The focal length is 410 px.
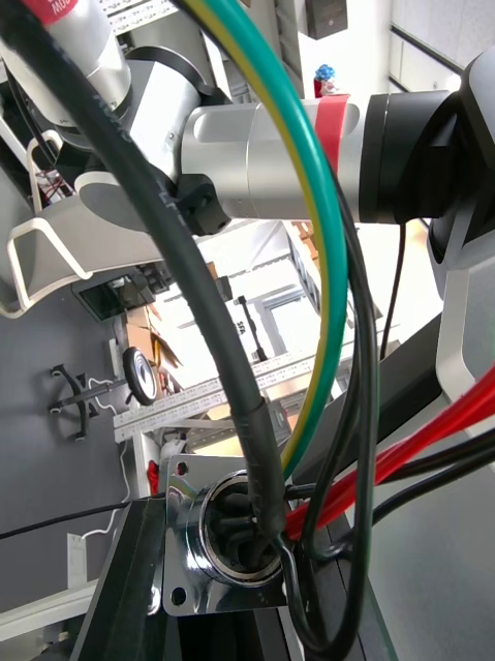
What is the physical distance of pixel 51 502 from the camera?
59.96 inches

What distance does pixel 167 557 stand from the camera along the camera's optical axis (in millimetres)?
93

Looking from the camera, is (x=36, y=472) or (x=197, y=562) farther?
(x=36, y=472)

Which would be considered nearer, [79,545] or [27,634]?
[27,634]

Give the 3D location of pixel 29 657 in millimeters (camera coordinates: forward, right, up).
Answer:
(248, -135, -203)

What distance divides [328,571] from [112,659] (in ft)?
0.143

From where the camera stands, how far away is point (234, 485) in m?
0.100

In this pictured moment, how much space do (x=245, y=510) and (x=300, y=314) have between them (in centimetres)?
284.7

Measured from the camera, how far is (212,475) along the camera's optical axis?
106 millimetres

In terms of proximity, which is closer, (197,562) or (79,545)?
(197,562)

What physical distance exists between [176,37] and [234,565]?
114.24 inches

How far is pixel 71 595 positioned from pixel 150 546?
21.5 cm

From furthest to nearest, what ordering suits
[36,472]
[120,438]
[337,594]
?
1. [120,438]
2. [36,472]
3. [337,594]

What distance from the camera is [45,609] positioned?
0.246m

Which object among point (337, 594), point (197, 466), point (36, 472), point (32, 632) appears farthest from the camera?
point (36, 472)

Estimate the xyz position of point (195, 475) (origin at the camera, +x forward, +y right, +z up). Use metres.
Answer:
(0.106, -0.014, -0.038)

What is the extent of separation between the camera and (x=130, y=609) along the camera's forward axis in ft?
0.246

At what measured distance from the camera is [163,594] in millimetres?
88

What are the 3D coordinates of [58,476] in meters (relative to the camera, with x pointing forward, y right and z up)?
(1.624, -0.765, -0.591)

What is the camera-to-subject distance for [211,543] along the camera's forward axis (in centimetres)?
9.3

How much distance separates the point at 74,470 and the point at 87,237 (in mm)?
1100

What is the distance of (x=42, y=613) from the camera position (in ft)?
0.799
